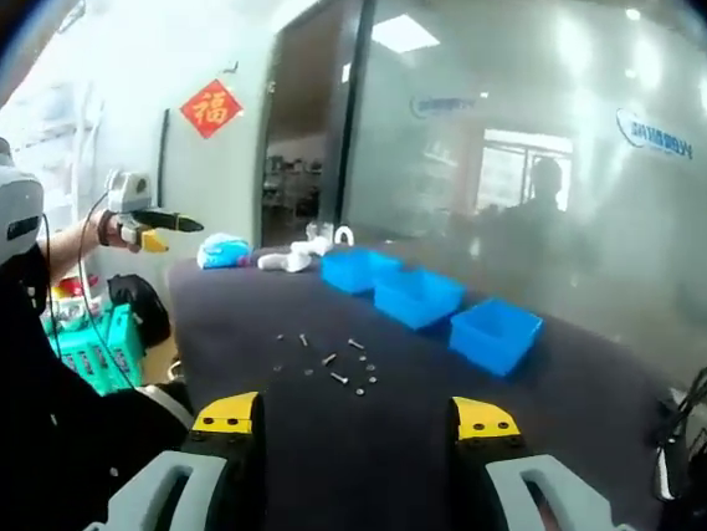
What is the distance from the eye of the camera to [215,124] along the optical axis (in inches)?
54.71

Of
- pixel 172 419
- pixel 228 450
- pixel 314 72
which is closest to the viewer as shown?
pixel 228 450

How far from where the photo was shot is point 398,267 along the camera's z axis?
621 mm

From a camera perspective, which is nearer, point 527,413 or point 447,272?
point 527,413

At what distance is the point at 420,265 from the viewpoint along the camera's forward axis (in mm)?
829

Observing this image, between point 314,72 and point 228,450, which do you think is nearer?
point 228,450

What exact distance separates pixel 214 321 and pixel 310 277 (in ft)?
0.903

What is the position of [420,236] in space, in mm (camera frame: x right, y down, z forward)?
(212, -92, 815)

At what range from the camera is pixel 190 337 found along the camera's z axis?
1.092 feet

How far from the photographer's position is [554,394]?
261 millimetres

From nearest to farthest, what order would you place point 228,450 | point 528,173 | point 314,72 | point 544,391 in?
point 228,450, point 544,391, point 528,173, point 314,72

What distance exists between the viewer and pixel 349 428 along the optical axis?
0.229m

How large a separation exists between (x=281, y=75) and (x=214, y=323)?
1765 millimetres

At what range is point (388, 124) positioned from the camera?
0.835 metres

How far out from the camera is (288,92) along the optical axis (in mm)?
1370

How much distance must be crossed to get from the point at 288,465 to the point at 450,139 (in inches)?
31.89

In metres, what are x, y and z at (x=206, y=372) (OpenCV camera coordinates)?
(-0.185, 0.132, 0.274)

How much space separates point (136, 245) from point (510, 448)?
440 millimetres

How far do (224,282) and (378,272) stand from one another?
0.347m

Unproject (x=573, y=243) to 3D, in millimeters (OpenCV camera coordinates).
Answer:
(519, -60, 462)

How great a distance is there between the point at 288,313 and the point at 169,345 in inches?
58.14

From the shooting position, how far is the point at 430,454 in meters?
0.197

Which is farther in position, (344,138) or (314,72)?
(314,72)
